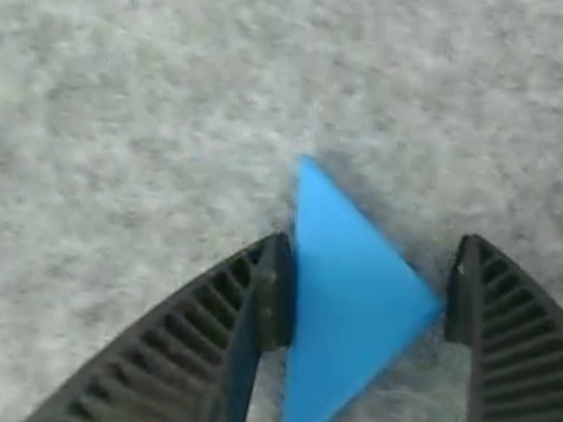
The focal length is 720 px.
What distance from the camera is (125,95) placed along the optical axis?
0.496 ft

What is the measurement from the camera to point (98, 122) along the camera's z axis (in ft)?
0.499

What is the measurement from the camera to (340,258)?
131 mm

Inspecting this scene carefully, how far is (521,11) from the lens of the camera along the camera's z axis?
140 mm

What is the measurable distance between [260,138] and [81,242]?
0.140 ft

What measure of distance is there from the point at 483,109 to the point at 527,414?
0.070m

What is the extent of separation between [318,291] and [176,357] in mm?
37

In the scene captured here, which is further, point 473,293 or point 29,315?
point 29,315

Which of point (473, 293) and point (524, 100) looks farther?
point (524, 100)

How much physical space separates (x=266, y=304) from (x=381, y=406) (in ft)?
0.137

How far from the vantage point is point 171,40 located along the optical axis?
0.150m

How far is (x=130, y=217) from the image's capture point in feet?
0.496

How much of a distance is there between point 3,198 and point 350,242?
0.246ft

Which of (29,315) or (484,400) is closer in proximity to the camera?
(484,400)

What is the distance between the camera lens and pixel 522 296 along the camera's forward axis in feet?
0.357

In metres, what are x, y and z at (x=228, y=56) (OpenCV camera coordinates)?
(-0.011, -0.032, 0.148)

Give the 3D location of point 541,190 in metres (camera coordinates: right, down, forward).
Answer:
(0.051, -0.004, 0.140)

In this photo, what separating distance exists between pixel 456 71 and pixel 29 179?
9.1 cm

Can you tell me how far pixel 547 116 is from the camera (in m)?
0.140

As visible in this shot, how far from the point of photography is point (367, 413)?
145 millimetres

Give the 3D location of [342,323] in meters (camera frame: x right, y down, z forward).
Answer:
(0.011, 0.020, 0.130)
